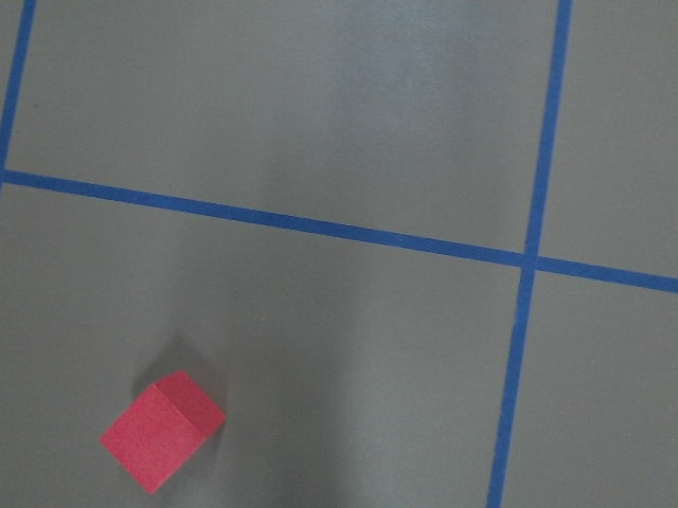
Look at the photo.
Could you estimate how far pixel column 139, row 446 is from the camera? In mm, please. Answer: 309 millimeters
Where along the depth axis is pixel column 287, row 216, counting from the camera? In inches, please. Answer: 14.2 inches
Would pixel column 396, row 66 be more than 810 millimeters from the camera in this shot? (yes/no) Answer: no
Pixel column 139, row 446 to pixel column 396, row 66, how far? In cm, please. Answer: 31.5 centimeters
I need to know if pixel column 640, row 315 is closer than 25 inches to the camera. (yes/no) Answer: yes
